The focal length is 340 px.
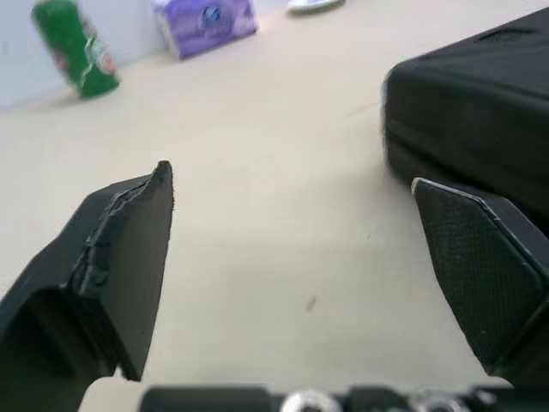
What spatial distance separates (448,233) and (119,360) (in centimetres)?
7.8

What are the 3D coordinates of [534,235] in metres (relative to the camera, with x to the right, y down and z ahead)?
(0.048, 0.006, 0.062)

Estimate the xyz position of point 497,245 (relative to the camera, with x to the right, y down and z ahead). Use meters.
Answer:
(0.043, 0.008, 0.064)

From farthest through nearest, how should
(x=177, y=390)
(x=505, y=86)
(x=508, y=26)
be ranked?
(x=508, y=26) → (x=505, y=86) → (x=177, y=390)

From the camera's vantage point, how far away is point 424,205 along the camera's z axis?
9.4 cm

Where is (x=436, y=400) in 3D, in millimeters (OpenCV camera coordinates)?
(24, 30, 50)

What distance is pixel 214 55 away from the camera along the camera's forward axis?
0.49 metres

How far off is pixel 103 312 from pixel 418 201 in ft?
0.28

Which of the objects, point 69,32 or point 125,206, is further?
point 69,32

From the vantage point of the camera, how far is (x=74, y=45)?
40.6 centimetres

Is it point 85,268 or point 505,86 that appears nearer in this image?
point 85,268

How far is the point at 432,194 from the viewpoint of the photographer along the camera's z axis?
8.8cm

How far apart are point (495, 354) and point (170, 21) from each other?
0.52 meters

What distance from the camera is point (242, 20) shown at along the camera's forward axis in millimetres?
494

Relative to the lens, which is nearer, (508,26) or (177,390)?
(177,390)

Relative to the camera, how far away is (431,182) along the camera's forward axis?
3.57 inches

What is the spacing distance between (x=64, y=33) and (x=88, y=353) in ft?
1.51

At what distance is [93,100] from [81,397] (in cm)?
47.8

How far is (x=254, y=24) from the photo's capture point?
50.6 cm

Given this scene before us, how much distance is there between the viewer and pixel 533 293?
0.06 m

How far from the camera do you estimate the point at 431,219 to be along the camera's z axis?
0.294 ft

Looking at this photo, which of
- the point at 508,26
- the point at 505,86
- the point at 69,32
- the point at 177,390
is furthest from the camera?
the point at 69,32
